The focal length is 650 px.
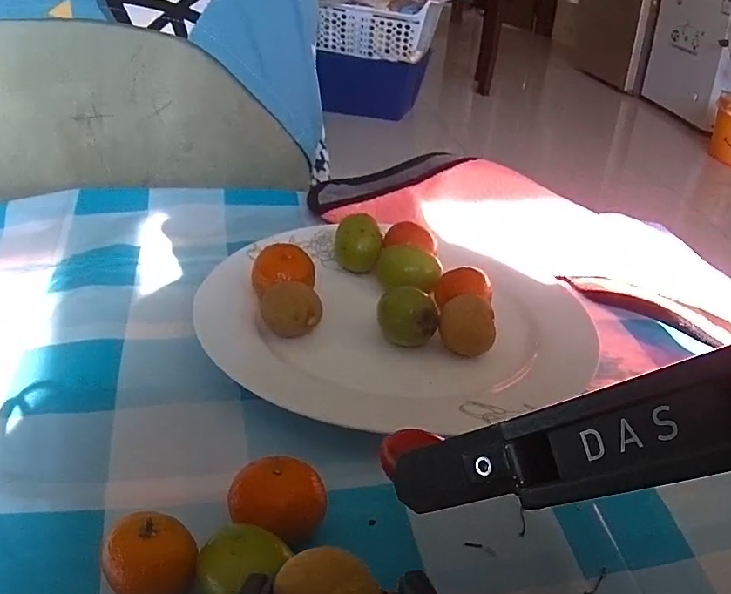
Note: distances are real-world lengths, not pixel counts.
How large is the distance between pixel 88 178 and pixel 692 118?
269.3cm

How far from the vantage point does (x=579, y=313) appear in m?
0.339

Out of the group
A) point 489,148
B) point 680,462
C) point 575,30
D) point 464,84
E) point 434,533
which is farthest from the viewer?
point 575,30

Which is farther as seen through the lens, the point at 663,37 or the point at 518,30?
the point at 518,30

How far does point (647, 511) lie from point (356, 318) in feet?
0.558

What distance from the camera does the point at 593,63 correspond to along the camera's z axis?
318.1 centimetres

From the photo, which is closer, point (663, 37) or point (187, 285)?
point (187, 285)

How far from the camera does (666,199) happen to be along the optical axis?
5.538 feet

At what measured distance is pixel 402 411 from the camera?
0.852ft

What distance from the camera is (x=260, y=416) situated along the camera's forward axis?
26.7 cm

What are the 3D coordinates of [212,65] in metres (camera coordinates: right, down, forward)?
(-0.108, -0.172, 0.445)

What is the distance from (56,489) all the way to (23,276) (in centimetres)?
19.7

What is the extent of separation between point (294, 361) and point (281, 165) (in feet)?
0.807

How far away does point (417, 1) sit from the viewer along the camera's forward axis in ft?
5.650

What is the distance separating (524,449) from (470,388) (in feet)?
0.547

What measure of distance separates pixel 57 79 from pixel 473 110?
6.091 ft

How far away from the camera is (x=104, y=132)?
0.454 m

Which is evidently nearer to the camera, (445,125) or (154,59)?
(154,59)

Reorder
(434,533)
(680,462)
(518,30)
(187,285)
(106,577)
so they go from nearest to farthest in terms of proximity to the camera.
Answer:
(680,462), (106,577), (434,533), (187,285), (518,30)

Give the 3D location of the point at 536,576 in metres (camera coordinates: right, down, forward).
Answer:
(0.061, 0.095, 0.207)

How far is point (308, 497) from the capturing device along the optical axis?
205 millimetres

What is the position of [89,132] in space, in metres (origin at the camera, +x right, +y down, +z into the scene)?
(-0.204, -0.132, 0.452)

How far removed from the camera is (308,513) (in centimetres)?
20.4
